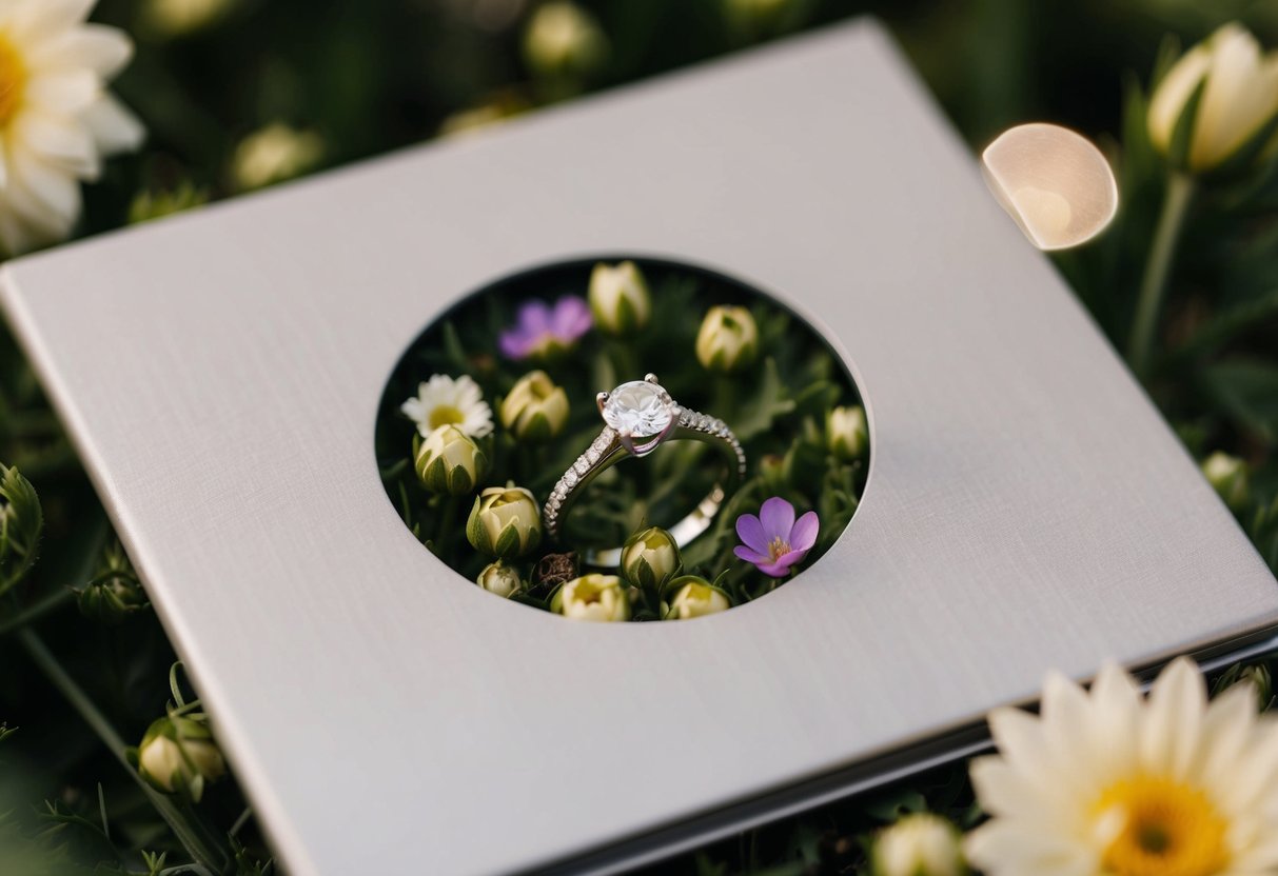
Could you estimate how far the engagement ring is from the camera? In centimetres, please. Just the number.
21
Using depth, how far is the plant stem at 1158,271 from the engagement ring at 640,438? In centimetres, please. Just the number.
9
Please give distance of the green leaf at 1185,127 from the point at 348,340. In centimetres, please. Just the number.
10
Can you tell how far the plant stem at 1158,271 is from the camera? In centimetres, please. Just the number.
26
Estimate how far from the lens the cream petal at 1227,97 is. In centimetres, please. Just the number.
24
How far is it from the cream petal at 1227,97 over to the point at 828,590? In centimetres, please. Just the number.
8
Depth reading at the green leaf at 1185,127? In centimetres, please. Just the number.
24
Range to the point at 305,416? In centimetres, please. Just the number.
22
